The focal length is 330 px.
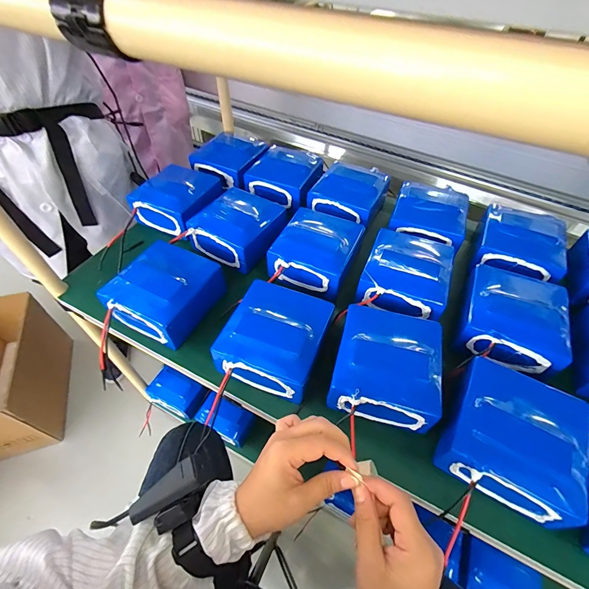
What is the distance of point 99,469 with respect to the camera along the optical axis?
108.9cm

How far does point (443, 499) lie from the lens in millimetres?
413

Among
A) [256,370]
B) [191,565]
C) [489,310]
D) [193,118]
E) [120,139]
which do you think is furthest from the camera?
[193,118]

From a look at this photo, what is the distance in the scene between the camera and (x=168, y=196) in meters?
0.670

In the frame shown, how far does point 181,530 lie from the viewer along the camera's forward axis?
284mm

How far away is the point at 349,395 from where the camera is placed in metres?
0.413

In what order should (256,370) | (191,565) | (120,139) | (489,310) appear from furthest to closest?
(120,139) > (489,310) > (256,370) > (191,565)

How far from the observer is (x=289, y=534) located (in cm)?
80.3

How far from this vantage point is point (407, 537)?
9.98 inches

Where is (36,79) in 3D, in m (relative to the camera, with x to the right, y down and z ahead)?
(-0.444, -0.370, 0.559)

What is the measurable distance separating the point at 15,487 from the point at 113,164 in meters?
1.039

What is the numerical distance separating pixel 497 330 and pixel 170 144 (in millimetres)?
1162

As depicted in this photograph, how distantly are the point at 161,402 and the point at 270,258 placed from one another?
57.8 centimetres

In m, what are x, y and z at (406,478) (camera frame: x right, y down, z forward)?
(0.149, 0.245, 0.433)

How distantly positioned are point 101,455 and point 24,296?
23.06 inches

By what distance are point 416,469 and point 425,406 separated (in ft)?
0.321

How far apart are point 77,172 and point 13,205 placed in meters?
0.147

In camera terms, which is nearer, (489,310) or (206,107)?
(489,310)

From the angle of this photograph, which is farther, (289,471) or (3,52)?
(3,52)

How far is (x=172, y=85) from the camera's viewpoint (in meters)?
1.062

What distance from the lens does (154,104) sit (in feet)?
3.421

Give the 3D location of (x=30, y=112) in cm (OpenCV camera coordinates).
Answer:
(-47.0, -32.5, 58.0)

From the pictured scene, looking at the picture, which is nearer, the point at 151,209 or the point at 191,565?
the point at 191,565
